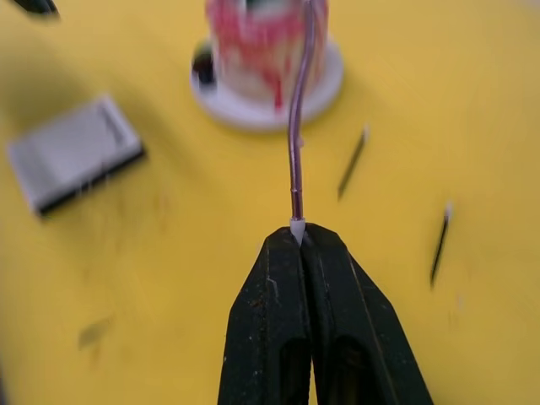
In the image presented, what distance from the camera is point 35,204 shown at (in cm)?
21.6

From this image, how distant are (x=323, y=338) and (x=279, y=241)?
0.089 ft

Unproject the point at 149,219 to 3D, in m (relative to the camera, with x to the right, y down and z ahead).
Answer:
(-0.080, 0.013, 0.217)

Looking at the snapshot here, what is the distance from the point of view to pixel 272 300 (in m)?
0.07

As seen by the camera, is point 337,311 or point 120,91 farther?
point 120,91

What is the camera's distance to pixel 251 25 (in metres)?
0.20

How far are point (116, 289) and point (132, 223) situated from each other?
43 millimetres

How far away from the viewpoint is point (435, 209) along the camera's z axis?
20.9cm

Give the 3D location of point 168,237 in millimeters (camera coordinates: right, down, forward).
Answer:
(-66, 24, 211)

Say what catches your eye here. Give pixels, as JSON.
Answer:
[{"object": "candle", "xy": [295, 144]}]

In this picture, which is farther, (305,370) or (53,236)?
(53,236)

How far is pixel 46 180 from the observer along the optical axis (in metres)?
0.22

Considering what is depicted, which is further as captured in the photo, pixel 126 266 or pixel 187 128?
pixel 187 128

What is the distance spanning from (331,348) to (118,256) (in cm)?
18.1

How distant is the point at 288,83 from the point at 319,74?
0.03 metres

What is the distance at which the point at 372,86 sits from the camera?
265mm

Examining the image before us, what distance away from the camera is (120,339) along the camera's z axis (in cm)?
18.3

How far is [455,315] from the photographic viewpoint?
0.594 feet
